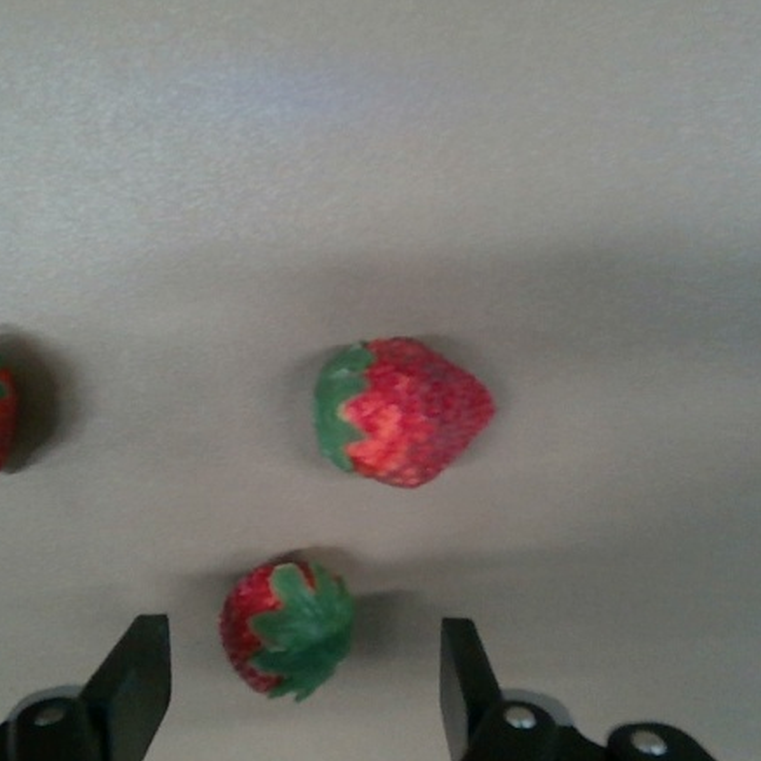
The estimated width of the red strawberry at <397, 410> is 3.4 centimetres.
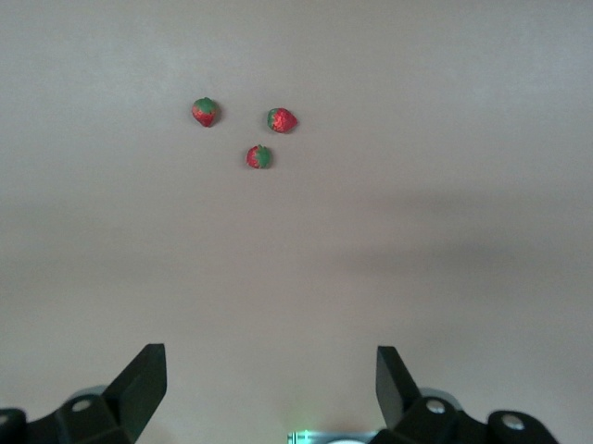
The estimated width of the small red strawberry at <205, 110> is 3.1 centimetres.
